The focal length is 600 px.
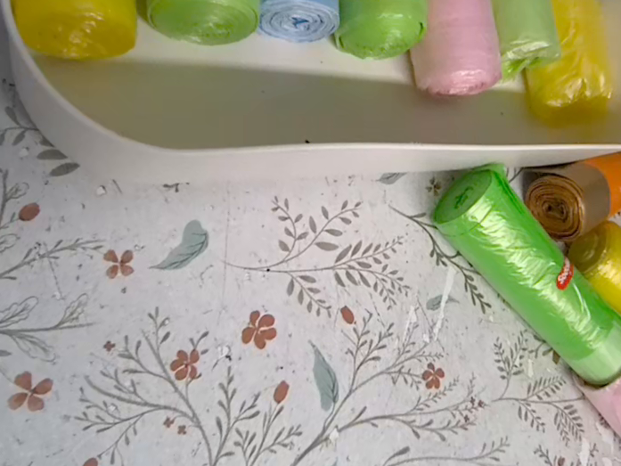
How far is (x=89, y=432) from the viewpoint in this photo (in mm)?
254

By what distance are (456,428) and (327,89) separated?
0.19 metres

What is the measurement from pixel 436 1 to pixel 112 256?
202 mm

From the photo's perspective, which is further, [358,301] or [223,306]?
[358,301]

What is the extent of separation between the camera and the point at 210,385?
0.28m

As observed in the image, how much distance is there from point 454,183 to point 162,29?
0.17 meters

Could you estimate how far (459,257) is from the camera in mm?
352

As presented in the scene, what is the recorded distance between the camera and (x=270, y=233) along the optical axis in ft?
0.98

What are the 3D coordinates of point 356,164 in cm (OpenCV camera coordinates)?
(2.3, -3.0, 27.5)

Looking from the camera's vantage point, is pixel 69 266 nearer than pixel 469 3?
Yes

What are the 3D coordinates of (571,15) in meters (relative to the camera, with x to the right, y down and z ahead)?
(0.169, -0.131, 0.360)

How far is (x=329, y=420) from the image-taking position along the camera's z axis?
0.30 metres

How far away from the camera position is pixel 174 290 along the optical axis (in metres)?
0.28

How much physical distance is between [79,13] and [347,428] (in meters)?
0.21

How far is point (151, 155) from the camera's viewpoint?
8.08 inches

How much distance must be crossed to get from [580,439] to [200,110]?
301 millimetres

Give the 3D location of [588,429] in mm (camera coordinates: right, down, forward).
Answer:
(184, 121, 380)

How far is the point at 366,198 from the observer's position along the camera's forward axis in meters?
0.33

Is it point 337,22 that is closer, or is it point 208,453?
point 208,453

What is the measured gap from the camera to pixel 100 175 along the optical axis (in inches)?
10.47

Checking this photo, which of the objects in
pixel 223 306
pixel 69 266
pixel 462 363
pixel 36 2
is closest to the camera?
pixel 36 2

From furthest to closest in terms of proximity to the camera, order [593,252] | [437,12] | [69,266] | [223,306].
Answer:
1. [593,252]
2. [437,12]
3. [223,306]
4. [69,266]

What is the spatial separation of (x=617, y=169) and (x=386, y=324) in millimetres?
182
